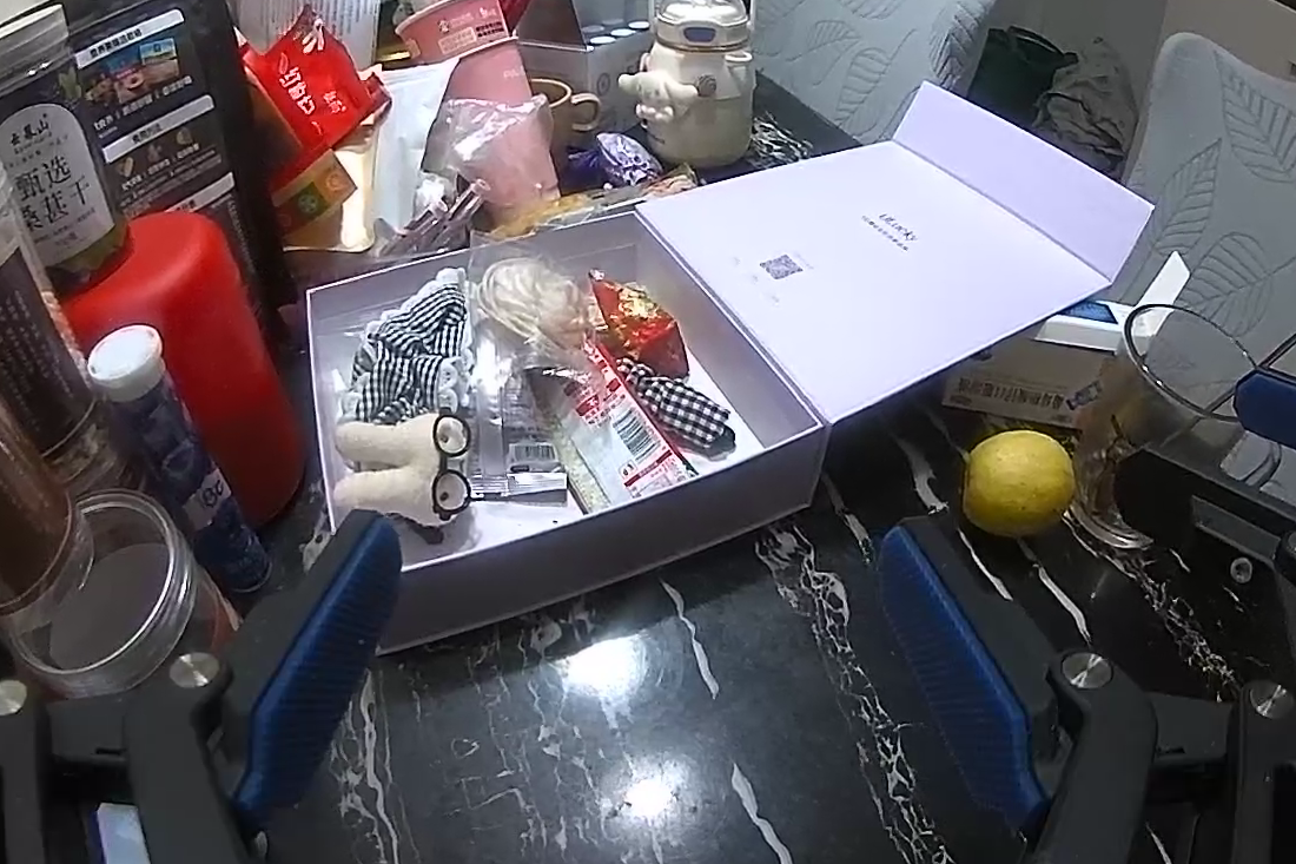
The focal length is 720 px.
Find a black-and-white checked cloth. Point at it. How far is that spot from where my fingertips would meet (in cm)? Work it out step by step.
Where the fingertips would meet: pixel (631, 513), depth ≈ 13.1 cm
Black-and-white checked cloth: pixel (408, 354), depth ≈ 35.4 cm
Ahead = object depth − fingertip depth = 35.4 − 13.1 = 22.3 cm
Right of the fingertips ≈ -11.3 cm
Down from the fingertips ≈ -2.0 cm
Straight-line distance = √(ahead² + right² + down²) = √(22.3² + (-11.3)² + (-2.0)²) = 25.1 cm
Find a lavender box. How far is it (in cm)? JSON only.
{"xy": [579, 578], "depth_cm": 30.8}
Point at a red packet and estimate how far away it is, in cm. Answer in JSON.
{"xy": [637, 324], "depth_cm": 40.8}
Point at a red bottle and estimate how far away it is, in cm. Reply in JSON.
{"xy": [202, 342], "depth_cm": 27.9}
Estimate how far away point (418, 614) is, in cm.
28.1
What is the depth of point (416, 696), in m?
0.274
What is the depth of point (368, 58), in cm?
55.3
